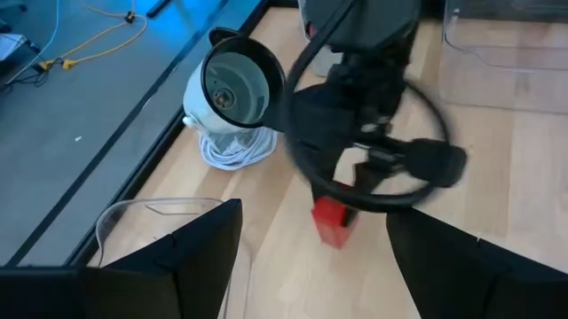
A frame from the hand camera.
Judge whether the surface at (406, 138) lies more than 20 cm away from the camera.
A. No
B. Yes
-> B
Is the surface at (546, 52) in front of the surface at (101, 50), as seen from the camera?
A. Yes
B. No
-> A
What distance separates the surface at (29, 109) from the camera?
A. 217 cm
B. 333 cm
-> A
